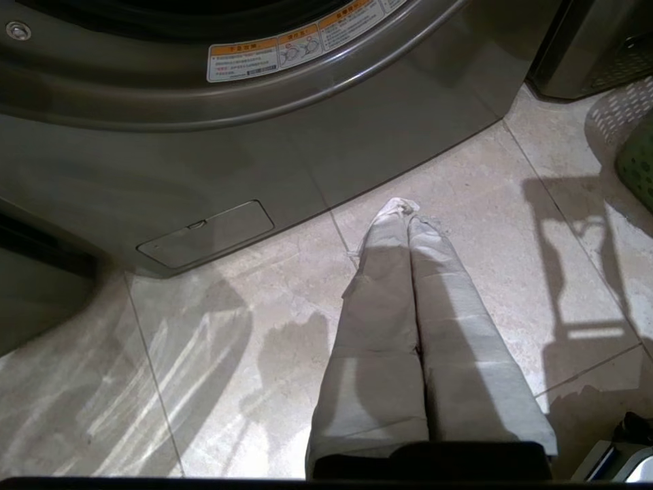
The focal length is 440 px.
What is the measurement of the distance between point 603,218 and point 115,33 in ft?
2.25

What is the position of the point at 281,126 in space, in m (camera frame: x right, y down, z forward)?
(-0.046, -0.123, 0.464)

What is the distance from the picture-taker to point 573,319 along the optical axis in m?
0.63

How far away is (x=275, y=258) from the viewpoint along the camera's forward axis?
70.5 cm

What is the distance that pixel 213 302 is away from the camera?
0.69 m

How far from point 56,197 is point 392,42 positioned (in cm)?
35.4

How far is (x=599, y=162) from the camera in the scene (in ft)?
2.29

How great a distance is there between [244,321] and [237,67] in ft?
1.26

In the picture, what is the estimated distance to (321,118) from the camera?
0.48 meters

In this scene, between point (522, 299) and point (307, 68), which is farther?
point (522, 299)

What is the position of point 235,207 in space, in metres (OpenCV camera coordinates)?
(-0.115, -0.048, 0.575)

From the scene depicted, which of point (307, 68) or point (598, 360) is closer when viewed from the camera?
point (307, 68)

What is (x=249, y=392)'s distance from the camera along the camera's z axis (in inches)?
25.47

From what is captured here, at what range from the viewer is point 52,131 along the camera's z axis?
360 mm

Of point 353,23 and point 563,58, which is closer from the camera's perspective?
point 353,23

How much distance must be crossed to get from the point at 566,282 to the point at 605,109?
1.055 feet

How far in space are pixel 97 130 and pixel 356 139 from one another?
11.27 inches

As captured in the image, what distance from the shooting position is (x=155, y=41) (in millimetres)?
366

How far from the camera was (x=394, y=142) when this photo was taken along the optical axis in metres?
0.61

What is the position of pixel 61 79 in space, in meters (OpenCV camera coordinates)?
(-0.201, -0.126, 0.355)

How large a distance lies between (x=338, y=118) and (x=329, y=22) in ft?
0.34
